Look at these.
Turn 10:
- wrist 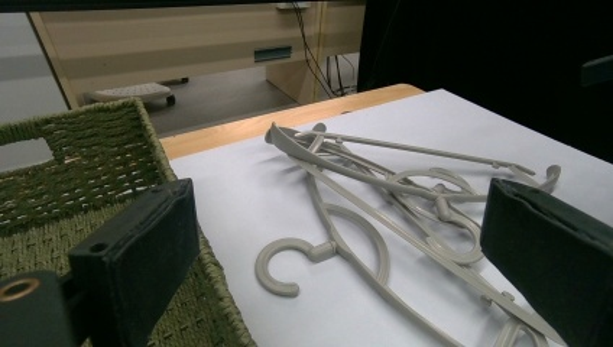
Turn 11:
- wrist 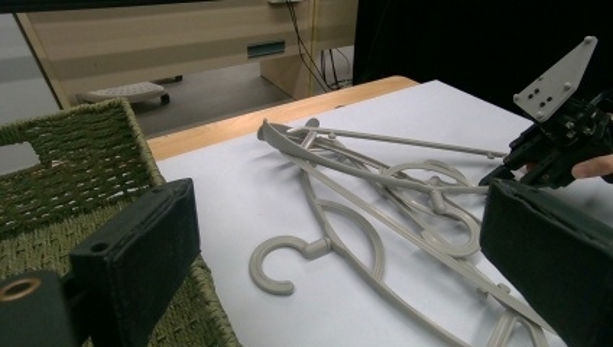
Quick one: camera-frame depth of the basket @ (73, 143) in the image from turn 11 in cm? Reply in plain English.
The distance between the camera and the basket @ (73, 143) in the image from turn 11 comes out to 29.9 centimeters.
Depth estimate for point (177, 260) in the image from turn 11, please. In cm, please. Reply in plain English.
As far as I can tell, point (177, 260) in the image from turn 11 is 7.9 centimeters from the camera.
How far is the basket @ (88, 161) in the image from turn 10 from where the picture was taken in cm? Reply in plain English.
The camera sees the basket @ (88, 161) in the image from turn 10 at a depth of 31.6 centimeters.
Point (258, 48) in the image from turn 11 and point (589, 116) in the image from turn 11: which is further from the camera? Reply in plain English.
Of point (258, 48) in the image from turn 11 and point (589, 116) in the image from turn 11, the more remote from the camera is point (258, 48) in the image from turn 11.
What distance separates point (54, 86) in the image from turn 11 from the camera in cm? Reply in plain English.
Relative to the camera, point (54, 86) in the image from turn 11 sits at a depth of 114.1 centimeters.
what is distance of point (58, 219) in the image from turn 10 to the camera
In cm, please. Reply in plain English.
The camera depth at point (58, 219) in the image from turn 10 is 32.1 centimeters.
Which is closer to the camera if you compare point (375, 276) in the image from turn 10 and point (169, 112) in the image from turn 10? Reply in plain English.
The nearer to the camera, of point (375, 276) in the image from turn 10 and point (169, 112) in the image from turn 10, is point (375, 276) in the image from turn 10.
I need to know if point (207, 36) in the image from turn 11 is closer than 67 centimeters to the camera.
no
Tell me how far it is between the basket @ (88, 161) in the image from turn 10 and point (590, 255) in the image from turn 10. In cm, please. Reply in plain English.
Between the basket @ (88, 161) in the image from turn 10 and point (590, 255) in the image from turn 10, the distance is 37.8 centimeters.
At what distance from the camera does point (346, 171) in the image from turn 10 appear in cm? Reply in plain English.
The estimated depth of point (346, 171) in the image from turn 10 from the camera is 37.7 centimeters.
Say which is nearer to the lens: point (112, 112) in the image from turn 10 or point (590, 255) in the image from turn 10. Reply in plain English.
Of point (590, 255) in the image from turn 10 and point (112, 112) in the image from turn 10, the one nearer the lens is point (590, 255) in the image from turn 10.
